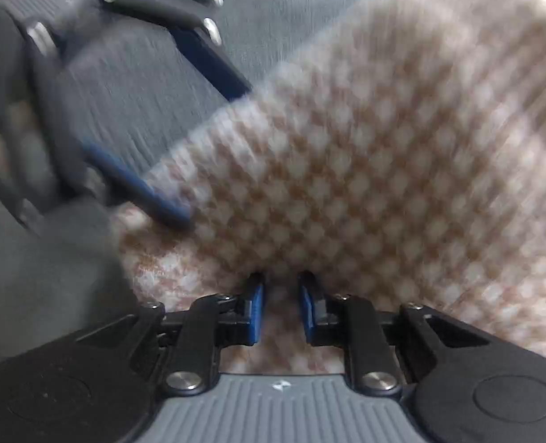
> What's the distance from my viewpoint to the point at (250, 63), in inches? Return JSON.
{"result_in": 11.7}
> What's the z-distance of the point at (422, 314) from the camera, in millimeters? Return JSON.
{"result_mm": 83}
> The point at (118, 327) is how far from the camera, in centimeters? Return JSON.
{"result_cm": 8.0}
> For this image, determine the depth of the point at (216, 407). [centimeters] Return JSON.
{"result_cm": 5.4}
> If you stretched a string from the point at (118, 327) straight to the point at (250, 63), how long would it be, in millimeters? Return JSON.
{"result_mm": 284}
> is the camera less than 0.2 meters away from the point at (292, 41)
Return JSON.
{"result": false}
